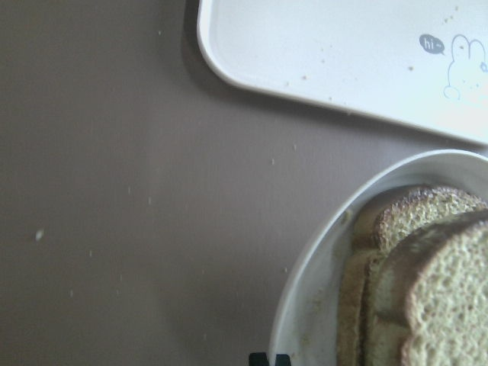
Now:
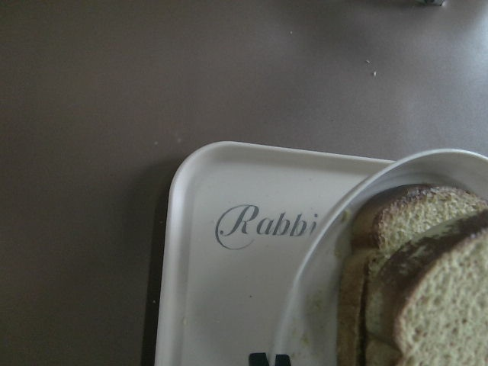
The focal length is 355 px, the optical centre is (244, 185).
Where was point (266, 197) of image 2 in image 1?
out of view
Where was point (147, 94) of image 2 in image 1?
out of view
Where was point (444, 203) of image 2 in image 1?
moved
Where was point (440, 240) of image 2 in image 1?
moved
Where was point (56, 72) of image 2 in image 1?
out of view
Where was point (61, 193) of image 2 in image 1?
out of view
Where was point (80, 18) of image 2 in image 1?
out of view
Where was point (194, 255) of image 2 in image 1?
out of view
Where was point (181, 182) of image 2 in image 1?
out of view
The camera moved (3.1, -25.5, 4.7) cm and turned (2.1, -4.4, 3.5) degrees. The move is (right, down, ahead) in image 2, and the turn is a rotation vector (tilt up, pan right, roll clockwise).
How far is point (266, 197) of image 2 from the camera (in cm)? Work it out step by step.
Same point in image 1: out of view, so can't triangulate
Depth by eye ≈ 22.7 cm
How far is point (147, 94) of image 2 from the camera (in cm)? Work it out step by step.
Same point in image 1: out of view, so can't triangulate
Depth by eye ≈ 21.7 cm
